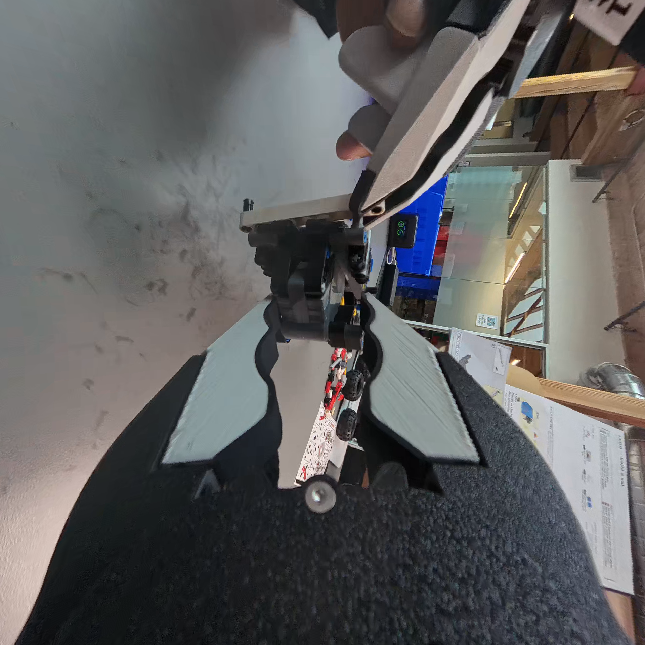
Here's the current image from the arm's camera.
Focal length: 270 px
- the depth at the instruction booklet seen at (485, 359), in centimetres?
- Depth: 52.9 centimetres.
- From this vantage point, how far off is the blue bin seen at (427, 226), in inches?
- Estimated at 25.9 inches.
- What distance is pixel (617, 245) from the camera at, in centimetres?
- About 408.5 centimetres.
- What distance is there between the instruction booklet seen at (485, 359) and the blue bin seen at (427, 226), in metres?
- About 0.337 metres apart.
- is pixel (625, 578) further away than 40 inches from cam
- nope
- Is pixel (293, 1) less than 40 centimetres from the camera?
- yep
